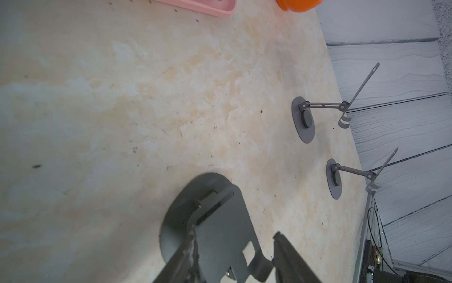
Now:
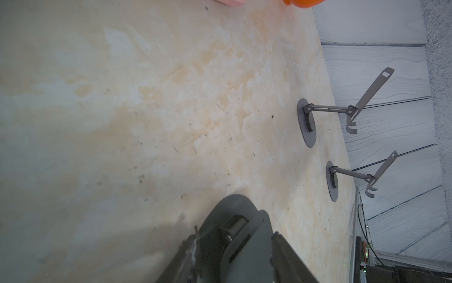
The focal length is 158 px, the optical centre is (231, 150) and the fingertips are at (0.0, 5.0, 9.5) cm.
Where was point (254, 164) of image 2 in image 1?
[239, 151]
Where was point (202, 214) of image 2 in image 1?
[183, 184]
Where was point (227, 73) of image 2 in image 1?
[214, 73]
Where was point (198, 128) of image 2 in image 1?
[184, 116]
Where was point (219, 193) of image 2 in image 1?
[202, 170]
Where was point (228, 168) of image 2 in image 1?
[212, 151]
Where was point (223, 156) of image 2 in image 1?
[207, 141]
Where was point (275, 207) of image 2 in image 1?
[260, 192]
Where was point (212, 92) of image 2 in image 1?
[199, 88]
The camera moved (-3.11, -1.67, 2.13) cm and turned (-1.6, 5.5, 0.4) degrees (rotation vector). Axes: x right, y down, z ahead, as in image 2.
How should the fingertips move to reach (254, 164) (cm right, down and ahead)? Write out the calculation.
Same point in image 1: (239, 151)
Lens distortion: small
Without the rotation = (239, 151) rotated by (1.6, -5.5, -0.4) degrees = (224, 147)
Disparity in x = 224 - 254 = -30 px
Pixels from centre = 224 - 231 = -7 px
Depth = (focal length * move right - pixels from centre * move ahead) / disparity = (158 * (-3.11) - (-7) * 2.13) / (-30) = (-491.38 - (-14.91)) / (-30) = -476.47 / (-30) = 15.9 cm
Right of the camera = (x - centre x) * depth / focal length = (254 - 231) * 15.9 / 158 = 2.3 cm
Down from the camera = (y - centre y) * depth / focal length = (164 - 150) * 15.9 / 158 = 1.4 cm
Offset = (right, down, depth) - fingertips = (2.3, 1.4, 15.9) - (0.0, 5.0, 9.5) = (2.3, -3.6, 6.4) cm
Between the fingers? no
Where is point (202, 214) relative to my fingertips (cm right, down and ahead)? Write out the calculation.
Same point in image 1: (183, 184)
Lens distortion: small
Without the rotation = (183, 184) rotated by (1.6, -5.5, -0.4) degrees = (166, 181)
Disparity in x = 166 - 202 = -36 px
Pixels from centre = 166 - 231 = -65 px
Depth = (focal length * move right - pixels from centre * move ahead) / disparity = (158 * (-3.11) - (-65) * 2.13) / (-36) = (-491.38 - (-138.45)) / (-36) = -352.93 / (-36) = 9.8 cm
Right of the camera ~ -1.8 cm
Down from the camera ~ 3.7 cm
Offset = (right, down, depth) - fingertips = (-1.8, 3.7, 9.8) - (0.0, 5.0, 9.5) = (-1.8, -1.3, 0.3) cm
Between the fingers? maybe
